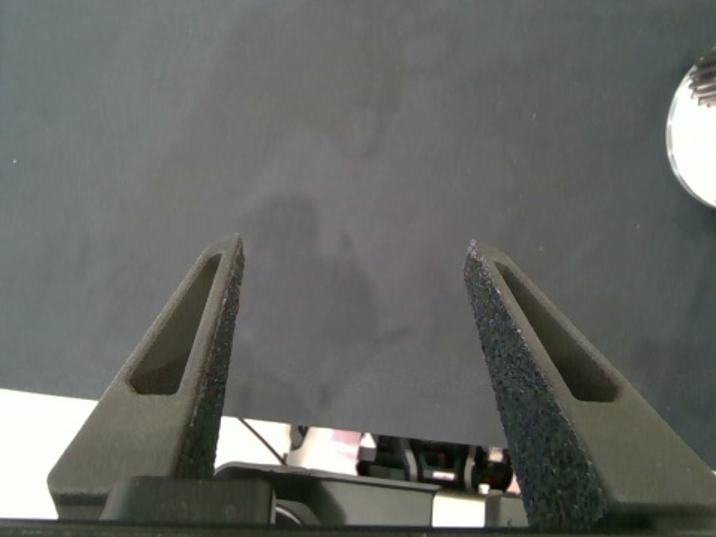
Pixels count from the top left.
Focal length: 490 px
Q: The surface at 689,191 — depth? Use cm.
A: 41.6 cm
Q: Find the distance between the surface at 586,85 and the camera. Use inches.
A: 15.5 in
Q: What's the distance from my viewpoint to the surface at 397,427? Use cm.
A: 42.0 cm
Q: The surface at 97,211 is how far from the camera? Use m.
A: 0.358 m
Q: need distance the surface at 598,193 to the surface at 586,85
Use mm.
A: 85 mm
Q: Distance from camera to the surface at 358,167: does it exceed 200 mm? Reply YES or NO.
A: YES
